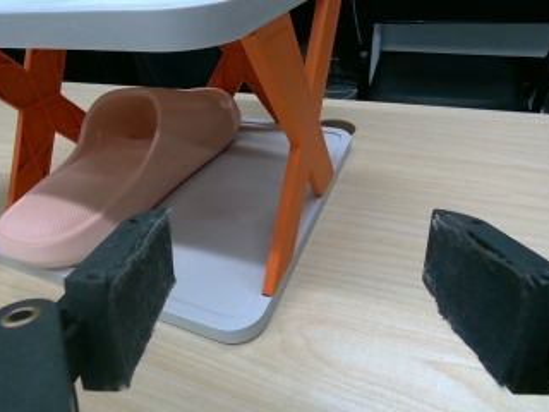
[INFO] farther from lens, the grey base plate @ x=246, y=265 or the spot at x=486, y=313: the grey base plate @ x=246, y=265
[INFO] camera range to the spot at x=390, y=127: 41.4 centimeters
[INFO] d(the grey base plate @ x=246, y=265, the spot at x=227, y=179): 10.9 centimeters
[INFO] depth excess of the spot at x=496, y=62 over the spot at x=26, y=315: 108.8 centimeters
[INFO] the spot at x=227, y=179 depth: 33.4 centimeters
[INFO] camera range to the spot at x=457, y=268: 8.6 centimeters
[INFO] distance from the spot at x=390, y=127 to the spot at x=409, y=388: 29.3 centimeters
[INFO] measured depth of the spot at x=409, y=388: 18.9 centimeters
